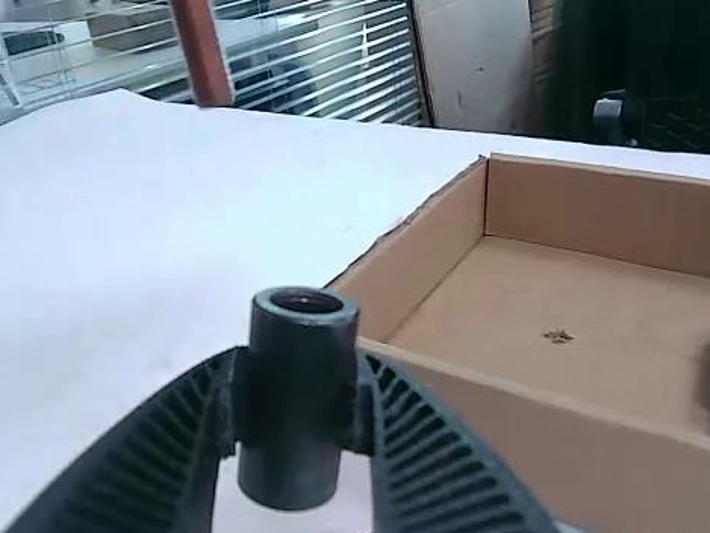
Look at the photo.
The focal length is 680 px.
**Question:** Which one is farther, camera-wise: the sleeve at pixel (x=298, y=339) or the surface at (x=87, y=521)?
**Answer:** sleeve at pixel (x=298, y=339)

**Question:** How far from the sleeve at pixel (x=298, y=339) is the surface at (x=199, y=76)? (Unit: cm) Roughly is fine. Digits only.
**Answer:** 7

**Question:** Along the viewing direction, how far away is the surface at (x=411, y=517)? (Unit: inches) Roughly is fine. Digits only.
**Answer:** 3

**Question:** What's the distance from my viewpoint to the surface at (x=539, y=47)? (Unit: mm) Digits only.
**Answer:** 1252

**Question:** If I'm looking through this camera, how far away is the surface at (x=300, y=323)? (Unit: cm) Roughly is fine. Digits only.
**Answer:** 11

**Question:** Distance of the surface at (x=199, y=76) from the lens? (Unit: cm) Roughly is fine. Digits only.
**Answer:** 14

